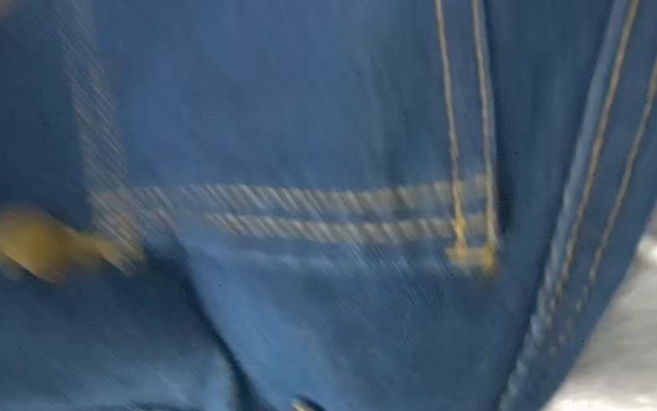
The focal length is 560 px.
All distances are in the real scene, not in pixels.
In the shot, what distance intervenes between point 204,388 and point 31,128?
0.268 ft

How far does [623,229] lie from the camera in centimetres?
9.7

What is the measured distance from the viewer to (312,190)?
5.00 inches

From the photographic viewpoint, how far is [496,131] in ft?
0.353

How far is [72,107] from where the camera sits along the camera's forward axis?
0.172 metres

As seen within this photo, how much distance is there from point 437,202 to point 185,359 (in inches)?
3.55

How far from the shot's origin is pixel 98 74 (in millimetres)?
167

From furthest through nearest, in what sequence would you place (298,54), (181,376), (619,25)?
(181,376) → (298,54) → (619,25)

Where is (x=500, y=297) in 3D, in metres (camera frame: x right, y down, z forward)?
(0.035, 0.018, 0.110)

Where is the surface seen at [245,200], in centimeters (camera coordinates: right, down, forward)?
(-1.8, 0.0, 13.8)

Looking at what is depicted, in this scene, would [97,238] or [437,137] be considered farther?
[97,238]

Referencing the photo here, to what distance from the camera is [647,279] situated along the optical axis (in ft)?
0.314

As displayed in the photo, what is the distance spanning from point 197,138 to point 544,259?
0.087 metres

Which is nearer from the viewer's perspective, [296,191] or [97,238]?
[296,191]

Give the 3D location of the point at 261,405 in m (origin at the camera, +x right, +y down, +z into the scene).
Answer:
(-0.019, 0.053, 0.157)

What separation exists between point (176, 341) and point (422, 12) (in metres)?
0.106

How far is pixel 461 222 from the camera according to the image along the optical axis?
0.112 meters

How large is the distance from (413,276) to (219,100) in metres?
0.059

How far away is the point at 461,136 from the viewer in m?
0.111

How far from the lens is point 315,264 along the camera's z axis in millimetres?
129

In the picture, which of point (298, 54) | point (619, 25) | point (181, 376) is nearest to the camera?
point (619, 25)

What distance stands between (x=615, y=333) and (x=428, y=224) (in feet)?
0.141

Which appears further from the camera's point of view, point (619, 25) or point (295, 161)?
point (295, 161)
